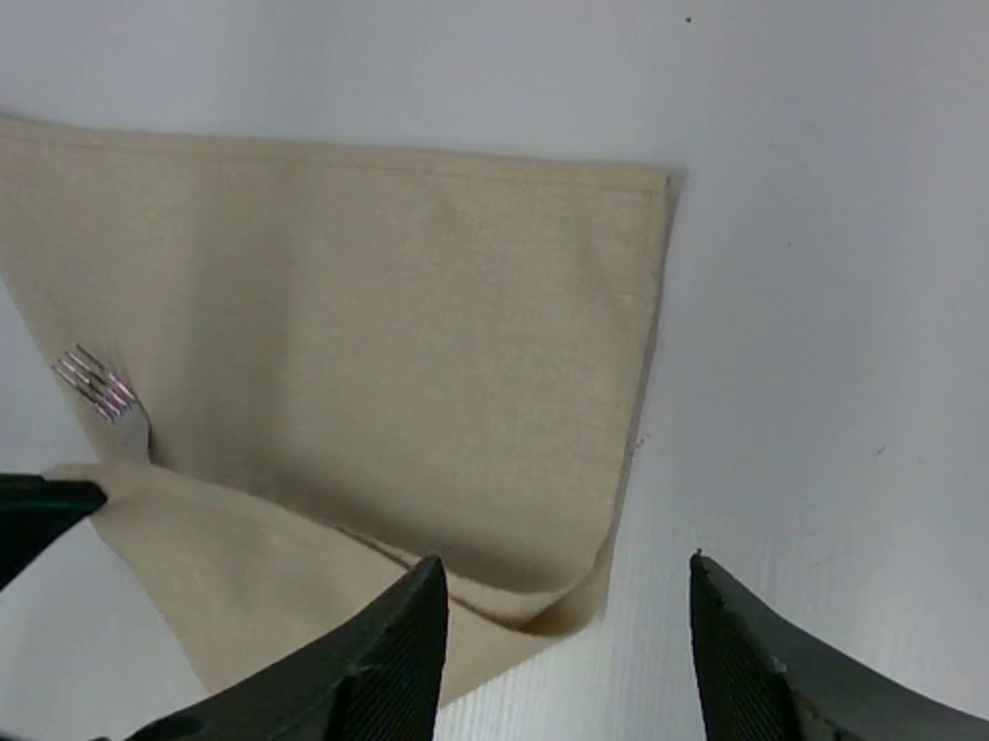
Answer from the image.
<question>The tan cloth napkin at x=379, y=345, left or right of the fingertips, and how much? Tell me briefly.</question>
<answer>9.9cm to the left, more or less.</answer>
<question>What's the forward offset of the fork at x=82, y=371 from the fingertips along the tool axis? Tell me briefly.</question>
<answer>26.1cm forward.</answer>
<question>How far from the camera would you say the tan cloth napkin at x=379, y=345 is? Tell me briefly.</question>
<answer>It's roughly 41.4cm from the lens.</answer>
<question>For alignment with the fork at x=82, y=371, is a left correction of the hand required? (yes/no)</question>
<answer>yes</answer>
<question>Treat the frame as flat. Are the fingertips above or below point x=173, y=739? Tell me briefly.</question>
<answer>The fingertips appear above point x=173, y=739 in the frame.</answer>
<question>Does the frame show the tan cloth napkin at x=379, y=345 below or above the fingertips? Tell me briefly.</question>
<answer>In the frame, the tan cloth napkin at x=379, y=345 is above the fingertips.</answer>
